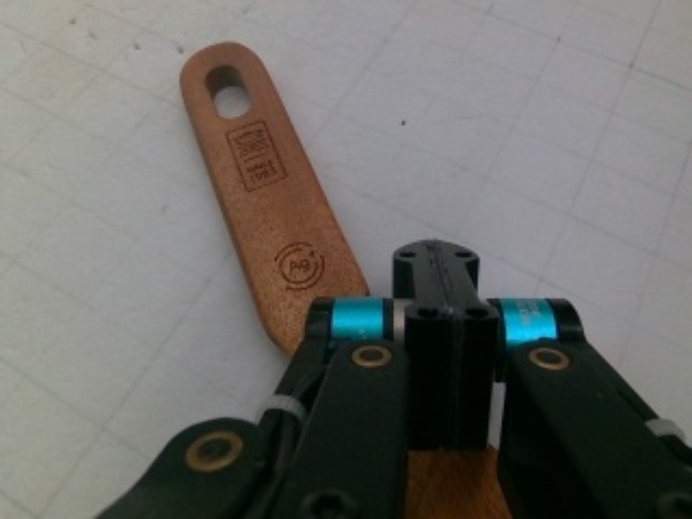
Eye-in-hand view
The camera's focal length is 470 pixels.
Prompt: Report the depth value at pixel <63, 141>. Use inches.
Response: 5.5

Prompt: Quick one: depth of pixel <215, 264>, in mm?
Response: 121

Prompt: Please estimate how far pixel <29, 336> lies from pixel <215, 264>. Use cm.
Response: 4.6

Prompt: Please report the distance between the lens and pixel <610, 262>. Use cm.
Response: 11.4

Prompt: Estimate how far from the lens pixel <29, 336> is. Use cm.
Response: 11.7

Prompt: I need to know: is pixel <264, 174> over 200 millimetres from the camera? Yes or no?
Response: No

